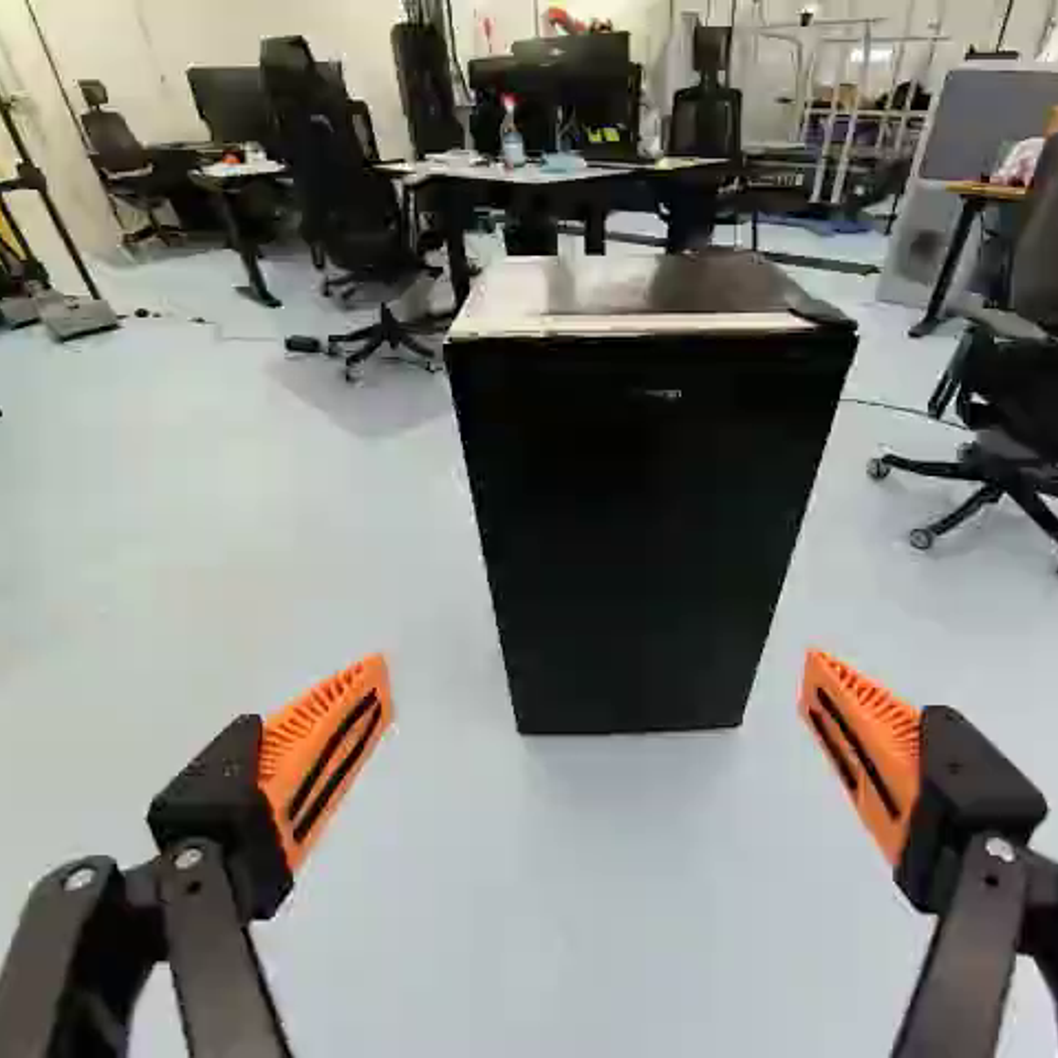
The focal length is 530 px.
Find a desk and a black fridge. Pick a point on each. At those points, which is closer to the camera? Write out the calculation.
Desk: at (571, 175), depth ≈ 195.2 cm
Black fridge: at (644, 530), depth ≈ 75.1 cm
Comparison: 75.1 < 195.2
Closer: black fridge
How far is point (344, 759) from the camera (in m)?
0.152
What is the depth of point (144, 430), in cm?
222.7
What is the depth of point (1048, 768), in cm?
102.5
